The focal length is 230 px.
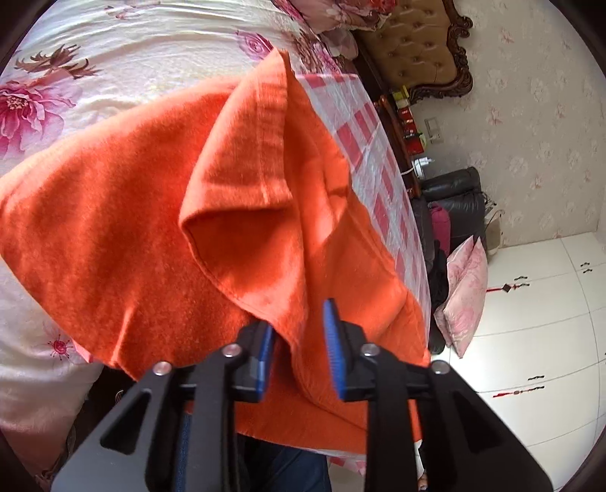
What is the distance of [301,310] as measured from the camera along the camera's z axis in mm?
115

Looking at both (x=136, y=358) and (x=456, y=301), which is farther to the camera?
(x=456, y=301)

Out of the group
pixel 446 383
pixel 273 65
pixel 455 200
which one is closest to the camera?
pixel 446 383

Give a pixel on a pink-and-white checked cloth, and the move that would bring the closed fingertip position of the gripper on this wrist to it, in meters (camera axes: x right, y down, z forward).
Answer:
[363,136], offset (0.095, -0.213, 0.200)

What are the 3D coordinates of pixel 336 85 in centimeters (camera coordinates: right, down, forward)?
(5.0, -24.4, 28.3)

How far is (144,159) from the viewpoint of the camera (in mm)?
81

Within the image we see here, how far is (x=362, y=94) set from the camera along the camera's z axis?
0.400 meters

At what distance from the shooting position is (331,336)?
0.308ft

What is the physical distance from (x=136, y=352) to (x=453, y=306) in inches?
48.89

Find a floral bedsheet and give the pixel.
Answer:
(113, 56)

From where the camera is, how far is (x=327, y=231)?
0.158 meters

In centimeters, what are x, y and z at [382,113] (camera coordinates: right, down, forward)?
(35.8, -61.6, 88.6)

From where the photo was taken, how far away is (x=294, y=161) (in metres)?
0.161

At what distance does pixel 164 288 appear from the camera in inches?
3.30

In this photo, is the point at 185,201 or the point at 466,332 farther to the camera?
the point at 466,332

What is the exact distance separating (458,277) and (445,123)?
94.8 cm

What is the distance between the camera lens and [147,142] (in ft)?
0.269

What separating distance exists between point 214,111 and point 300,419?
198mm

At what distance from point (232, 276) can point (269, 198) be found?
4.6cm
